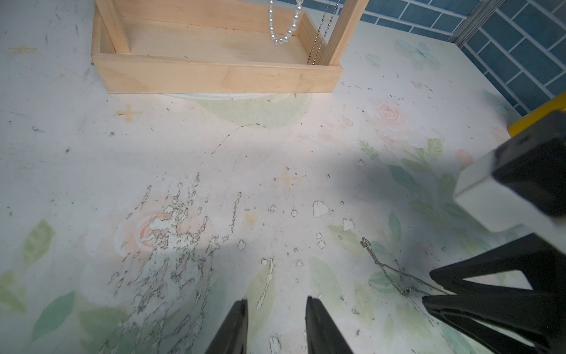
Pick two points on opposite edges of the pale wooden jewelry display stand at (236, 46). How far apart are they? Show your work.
Actual size ≈ 28.7 cm
Opposite edges: (91, 46), (346, 46)
Apparent size = 346 - 91 = 255 px
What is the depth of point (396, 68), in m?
0.418
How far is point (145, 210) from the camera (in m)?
0.172
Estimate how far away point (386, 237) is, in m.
0.223
